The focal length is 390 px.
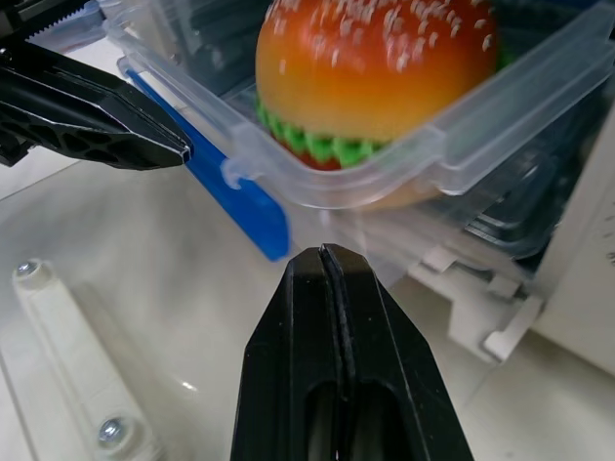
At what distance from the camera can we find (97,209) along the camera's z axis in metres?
0.26

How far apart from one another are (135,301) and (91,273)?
3.8 centimetres

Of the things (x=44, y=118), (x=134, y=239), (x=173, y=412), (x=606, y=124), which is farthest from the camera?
(x=134, y=239)

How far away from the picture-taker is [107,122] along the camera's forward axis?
0.393 feet

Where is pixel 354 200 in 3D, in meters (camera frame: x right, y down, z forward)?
(0.012, -0.008, 0.101)

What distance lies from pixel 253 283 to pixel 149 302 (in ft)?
0.18

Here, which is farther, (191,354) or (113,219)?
(113,219)

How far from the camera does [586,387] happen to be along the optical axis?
133 mm

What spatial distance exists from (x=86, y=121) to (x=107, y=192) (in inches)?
6.76

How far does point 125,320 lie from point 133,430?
59 mm

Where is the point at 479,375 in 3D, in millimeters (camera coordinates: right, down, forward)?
(62, 52, 138)

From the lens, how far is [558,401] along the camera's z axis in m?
0.13

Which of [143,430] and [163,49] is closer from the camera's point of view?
[143,430]

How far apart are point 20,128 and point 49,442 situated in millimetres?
117

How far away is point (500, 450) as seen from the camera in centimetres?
12.5

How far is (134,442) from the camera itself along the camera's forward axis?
13.5 cm

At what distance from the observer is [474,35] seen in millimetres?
120

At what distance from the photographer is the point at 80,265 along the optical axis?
0.22 meters

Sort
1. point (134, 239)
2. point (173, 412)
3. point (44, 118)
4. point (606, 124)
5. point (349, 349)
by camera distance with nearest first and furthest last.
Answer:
1. point (349, 349)
2. point (606, 124)
3. point (44, 118)
4. point (173, 412)
5. point (134, 239)

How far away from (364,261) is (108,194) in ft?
0.81

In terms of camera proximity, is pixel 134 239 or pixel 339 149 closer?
pixel 339 149

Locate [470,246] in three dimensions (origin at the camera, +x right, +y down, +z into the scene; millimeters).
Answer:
(61, 6, 145)

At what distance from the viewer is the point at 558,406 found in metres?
0.13
